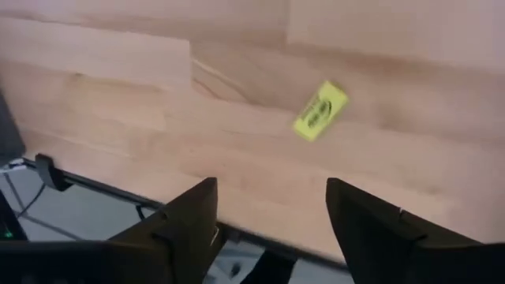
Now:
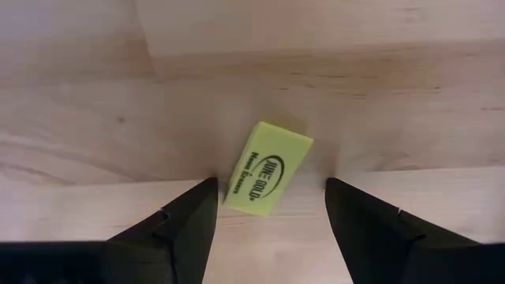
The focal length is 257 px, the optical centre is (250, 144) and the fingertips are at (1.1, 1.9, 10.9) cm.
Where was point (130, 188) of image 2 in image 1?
[246, 107]
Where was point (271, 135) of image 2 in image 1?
[329, 89]
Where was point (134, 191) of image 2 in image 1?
[248, 109]
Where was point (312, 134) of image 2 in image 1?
[349, 94]
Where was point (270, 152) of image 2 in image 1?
[326, 99]
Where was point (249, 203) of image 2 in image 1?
[307, 127]
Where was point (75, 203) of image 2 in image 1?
[216, 111]
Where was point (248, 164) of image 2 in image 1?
[314, 102]
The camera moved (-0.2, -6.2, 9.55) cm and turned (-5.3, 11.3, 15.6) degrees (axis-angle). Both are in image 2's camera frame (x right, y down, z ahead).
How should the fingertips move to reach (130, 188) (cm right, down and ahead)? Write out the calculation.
Match in image 1: (246, 107)
Lens distortion: small
Without the rotation = (246, 107) rotated by (5.3, -11.3, -15.6) degrees = (181, 91)
Disparity in y = 91 - 188 = -97 px
Pixels from centre = 91 - 144 = -53 px
Depth = (focal length * move down - pixels from centre * move ahead) / disparity = (257 * (-6.2) - (-53) * 9.55) / (-97) = (-1593.4 - (-506.15)) / (-97) = -1087.25 / (-97) = 11.2 cm
Right of the camera = (x - centre x) * depth / focal length = (130 - 250) * 11.2 / 257 = -5.2 cm
Down from the camera = (y - centre y) * depth / focal length = (188 - 144) * 11.2 / 257 = 1.9 cm
From the fingertips = (right, down, depth) - fingertips = (-5.2, 1.9, 11.2) - (1.1, 1.9, 10.9) = (-6.3, 0.0, 0.3) cm
Would closing now pinch that exact spot? no
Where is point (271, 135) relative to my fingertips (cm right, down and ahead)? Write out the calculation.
Match in image 1: (329, 89)
Lens distortion: small
Without the rotation = (329, 89) rotated by (5.3, -11.3, -15.6) degrees = (257, 54)
Disparity in y = 54 - 135 = -81 px
Pixels from centre = 54 - 144 = -90 px
Depth = (focal length * move down - pixels from centre * move ahead) / disparity = (257 * (-6.2) - (-90) * 9.55) / (-81) = (-1593.4 - (-859.5)) / (-81) = -733.9 / (-81) = 9.1 cm
Right of the camera = (x - centre x) * depth / focal length = (271 - 250) * 9.1 / 257 = 0.7 cm
Down from the camera = (y - centre y) * depth / focal length = (135 - 144) * 9.1 / 257 = -0.3 cm
From the fingertips = (right, down, depth) - fingertips = (0.7, -0.3, 9.1) - (1.1, 1.9, 10.9) = (-0.4, -2.2, -1.8) cm
Would closing now pinch that exact spot? no
